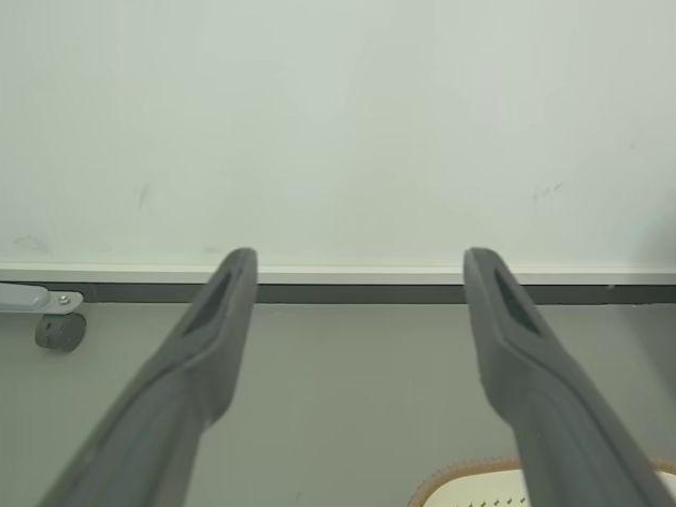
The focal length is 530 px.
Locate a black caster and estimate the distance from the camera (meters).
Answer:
(58, 330), 0.709 meters

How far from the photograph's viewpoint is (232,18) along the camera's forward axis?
0.606 m

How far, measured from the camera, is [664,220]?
76.4 cm

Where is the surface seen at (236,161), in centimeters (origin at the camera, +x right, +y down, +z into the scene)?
(-13.3, -12.3, 70.4)

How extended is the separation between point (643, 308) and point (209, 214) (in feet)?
2.299

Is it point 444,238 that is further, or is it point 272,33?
point 444,238

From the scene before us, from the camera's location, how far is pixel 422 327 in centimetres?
81.1

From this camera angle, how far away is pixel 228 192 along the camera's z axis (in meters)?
0.730

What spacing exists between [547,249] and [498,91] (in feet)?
0.883

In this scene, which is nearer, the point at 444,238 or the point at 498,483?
the point at 498,483

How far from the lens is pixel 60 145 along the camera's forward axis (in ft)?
2.257

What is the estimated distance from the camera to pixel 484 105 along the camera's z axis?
66.4 cm

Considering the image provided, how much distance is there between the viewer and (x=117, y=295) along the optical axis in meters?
0.828

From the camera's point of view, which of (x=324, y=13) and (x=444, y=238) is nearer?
(x=324, y=13)

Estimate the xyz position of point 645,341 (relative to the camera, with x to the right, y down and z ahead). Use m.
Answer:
(0.469, 0.134, 0.777)

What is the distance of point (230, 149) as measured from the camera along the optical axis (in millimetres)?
695

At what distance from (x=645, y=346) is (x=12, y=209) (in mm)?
937
